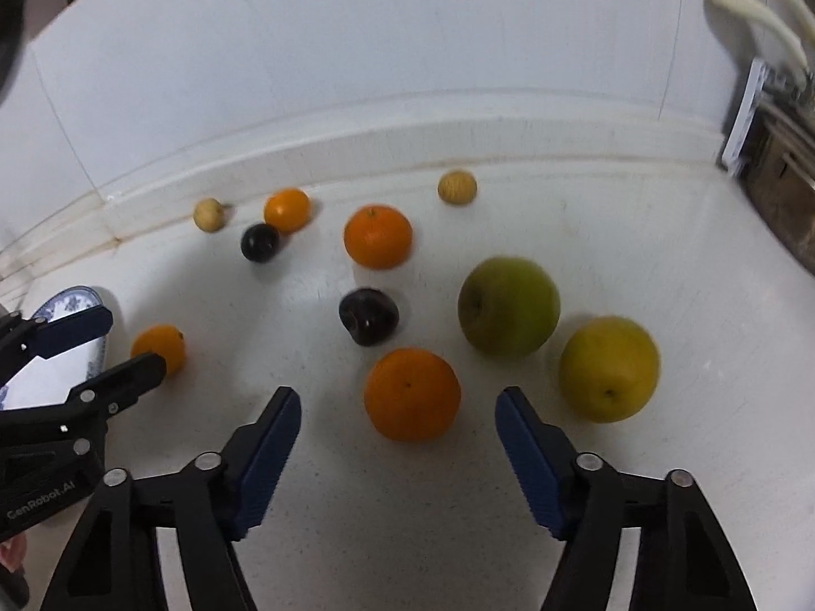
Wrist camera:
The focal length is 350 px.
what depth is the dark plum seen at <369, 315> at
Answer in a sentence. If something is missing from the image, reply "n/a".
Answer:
The dark plum seen at <369, 315> sits about 16.7 centimeters away.
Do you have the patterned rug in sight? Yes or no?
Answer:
no
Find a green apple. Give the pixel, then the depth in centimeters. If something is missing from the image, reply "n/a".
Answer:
<508, 307>, 14.1 centimeters
